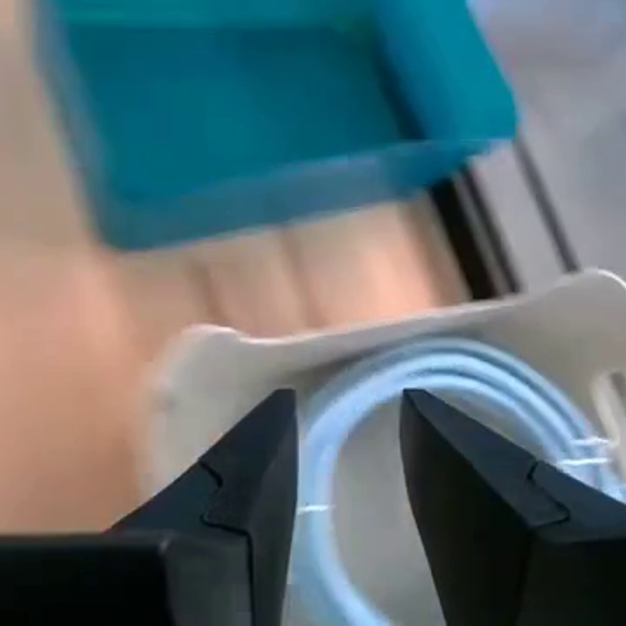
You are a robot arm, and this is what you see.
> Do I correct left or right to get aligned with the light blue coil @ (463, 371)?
right
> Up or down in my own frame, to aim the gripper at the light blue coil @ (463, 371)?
down
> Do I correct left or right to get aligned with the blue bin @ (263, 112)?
left
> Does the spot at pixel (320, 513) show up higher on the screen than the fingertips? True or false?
false
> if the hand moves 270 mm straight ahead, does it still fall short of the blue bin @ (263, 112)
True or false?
false
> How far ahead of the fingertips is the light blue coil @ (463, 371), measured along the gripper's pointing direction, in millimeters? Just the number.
101
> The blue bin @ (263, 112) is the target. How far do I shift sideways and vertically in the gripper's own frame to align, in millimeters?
left 30; up 52
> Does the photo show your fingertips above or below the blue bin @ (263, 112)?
below
